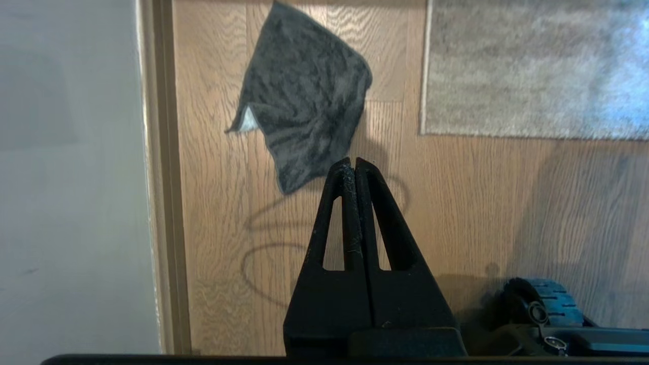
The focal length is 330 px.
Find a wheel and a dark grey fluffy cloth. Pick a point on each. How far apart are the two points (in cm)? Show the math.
Wheel: at (526, 290), depth ≈ 52.1 cm
Dark grey fluffy cloth: at (307, 80), depth ≈ 53.1 cm
Gap in the image plane ≈ 48.3 cm
Depth gap = 53.1 - 52.1 = 1.0 cm
Distance = sqrt(gap in the image plane^2 + depth gap^2) = sqrt(48.3^2 + 1.0^2) = 48.3 cm
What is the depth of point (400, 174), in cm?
56.3
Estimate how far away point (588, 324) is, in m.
0.469
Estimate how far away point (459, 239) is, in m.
0.584
